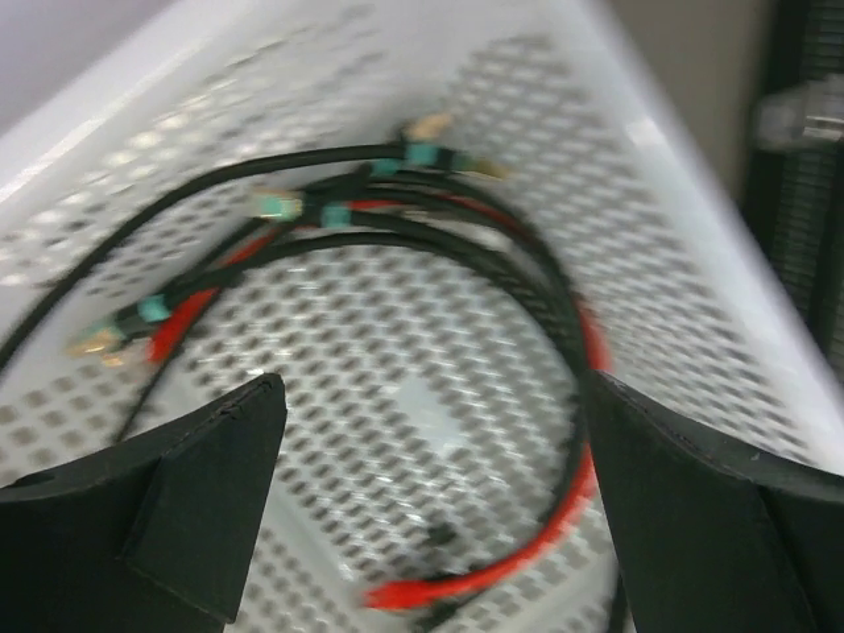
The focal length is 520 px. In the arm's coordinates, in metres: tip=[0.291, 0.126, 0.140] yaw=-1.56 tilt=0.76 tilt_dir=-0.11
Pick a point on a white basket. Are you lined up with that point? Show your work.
White basket: pixel (220, 82)
Spot straight below the gripper: (406, 327)
Gap right in the image ≈ -0.067 m
Gap up in the image ≈ 0.096 m
Image right, in the arm's axes = (cos(yaw), sin(yaw)) = (cos(-1.56), sin(-1.56)) = (0.011, -1.000)
Image up, in the arm's axes = (-sin(yaw), cos(yaw)) = (1.000, 0.011)
Move = gap right × image right + gap up × image up = -0.067 × (0.011, -1.000) + 0.096 × (1.000, 0.011) = (0.095, 0.068) m
Target = tip + move = (0.291, 0.126) + (0.095, 0.068) = (0.386, 0.194) m
Distance to move = √(0.095² + 0.068²) = 0.117 m
Lined up (within 0.02 m)? 0.117 ≥ 0.02, so no
